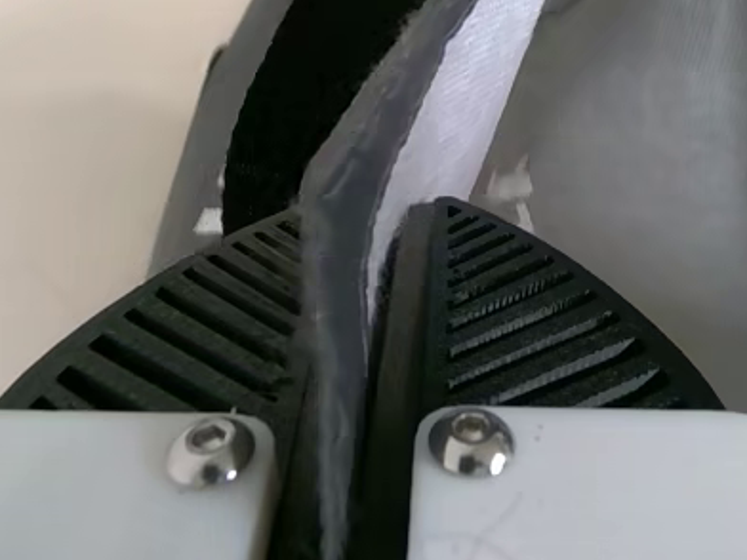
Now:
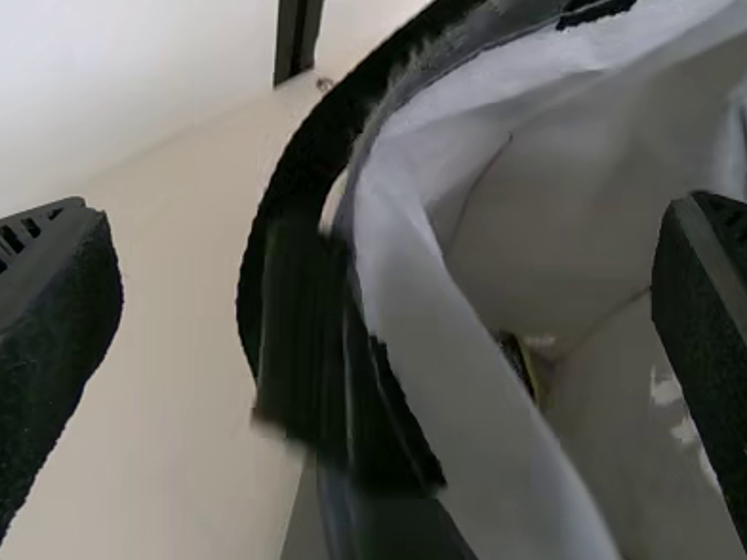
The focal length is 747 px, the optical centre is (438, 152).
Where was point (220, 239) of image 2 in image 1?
[49, 42]
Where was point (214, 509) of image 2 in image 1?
[70, 282]
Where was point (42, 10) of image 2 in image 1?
out of view
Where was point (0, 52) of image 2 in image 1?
out of view
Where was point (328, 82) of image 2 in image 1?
out of view
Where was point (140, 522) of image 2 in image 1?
out of view
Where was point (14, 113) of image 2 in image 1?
out of view
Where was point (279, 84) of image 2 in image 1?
out of view
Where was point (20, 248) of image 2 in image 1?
on the gripper
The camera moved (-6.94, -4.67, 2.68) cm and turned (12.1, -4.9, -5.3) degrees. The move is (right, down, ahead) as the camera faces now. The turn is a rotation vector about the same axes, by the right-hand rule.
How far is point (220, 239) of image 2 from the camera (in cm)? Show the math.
Same point in image 1: (49, 42)
Lens distortion: small
Corrected for the turn = (49, 42) rotated by (-12.1, 4.9, 5.3) degrees = (135, 171)
Parallax in x = 135 - 220 = -85 px
Pixels from centre = 135 - 438 = -303 px
Depth = (focal length * move right - pixels from centre * move ahead) / parallax = (747 * (-6.94) - (-303) * 2.68) / (-85) = (-5184.18 - (-812.04)) / (-85) = -4372.14 / (-85) = 51.4 cm
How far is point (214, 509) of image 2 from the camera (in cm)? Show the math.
Same point in image 1: (70, 282)
Lens distortion: small
Corrected for the turn = (70, 282) rotated by (-12.1, 4.9, 5.3) degrees = (111, 411)
Parallax in x = 111 - 214 = -103 px
Pixels from centre = 111 - 438 = -327 px
Depth = (focal length * move right - pixels from centre * move ahead) / parallax = (747 * (-6.94) - (-327) * 2.68) / (-103) = (-5184.18 - (-876.36)) / (-103) = -4307.82 / (-103) = 41.8 cm
